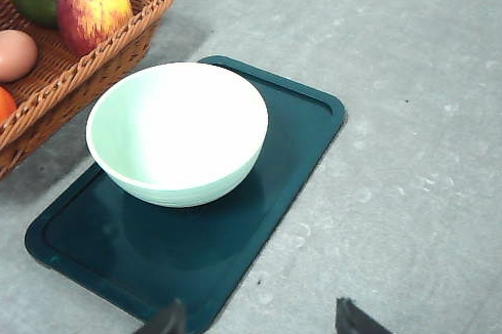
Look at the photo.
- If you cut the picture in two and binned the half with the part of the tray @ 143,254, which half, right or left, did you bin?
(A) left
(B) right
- (A) left
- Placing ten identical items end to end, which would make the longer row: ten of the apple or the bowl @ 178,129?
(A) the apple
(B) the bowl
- (B) the bowl
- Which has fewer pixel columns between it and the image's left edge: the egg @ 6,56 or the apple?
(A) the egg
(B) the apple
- (A) the egg
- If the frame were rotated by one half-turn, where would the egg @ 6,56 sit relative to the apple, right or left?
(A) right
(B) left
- (A) right
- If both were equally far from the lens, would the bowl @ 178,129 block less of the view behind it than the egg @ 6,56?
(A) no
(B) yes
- (A) no
